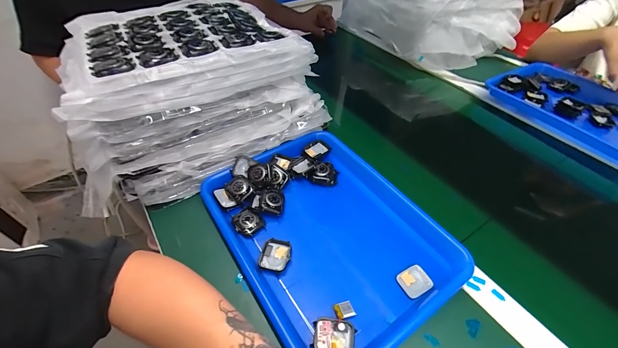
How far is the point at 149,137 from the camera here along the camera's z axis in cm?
40.2

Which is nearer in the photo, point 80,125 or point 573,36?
point 80,125

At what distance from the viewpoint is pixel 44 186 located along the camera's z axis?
1.288m

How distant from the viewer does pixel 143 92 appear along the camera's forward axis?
36.1cm

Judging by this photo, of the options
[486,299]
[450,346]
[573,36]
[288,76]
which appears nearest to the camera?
[450,346]

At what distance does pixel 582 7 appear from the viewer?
2.392ft

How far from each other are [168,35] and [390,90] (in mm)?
603

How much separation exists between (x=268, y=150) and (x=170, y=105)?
0.535ft

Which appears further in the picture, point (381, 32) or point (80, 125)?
point (381, 32)

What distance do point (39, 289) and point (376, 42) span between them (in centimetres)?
90.8

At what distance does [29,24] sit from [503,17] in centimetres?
130.6

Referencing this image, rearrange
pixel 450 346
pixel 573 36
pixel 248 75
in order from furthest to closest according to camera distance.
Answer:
1. pixel 573 36
2. pixel 248 75
3. pixel 450 346

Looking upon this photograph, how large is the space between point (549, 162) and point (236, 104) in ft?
1.980

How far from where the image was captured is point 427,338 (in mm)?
321

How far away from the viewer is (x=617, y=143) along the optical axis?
559mm

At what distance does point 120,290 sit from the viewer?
9.91 inches

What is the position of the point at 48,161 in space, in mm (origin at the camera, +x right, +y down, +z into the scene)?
(-1150, -56, 1262)

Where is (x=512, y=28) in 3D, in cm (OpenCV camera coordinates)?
(54.2, -38.7, 76.0)

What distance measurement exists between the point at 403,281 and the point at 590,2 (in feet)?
2.927

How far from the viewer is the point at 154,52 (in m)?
0.388

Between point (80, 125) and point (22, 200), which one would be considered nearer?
point (80, 125)

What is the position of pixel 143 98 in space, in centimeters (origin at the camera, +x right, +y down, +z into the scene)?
(-21.2, -9.7, 36.5)

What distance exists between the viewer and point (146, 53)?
387 millimetres
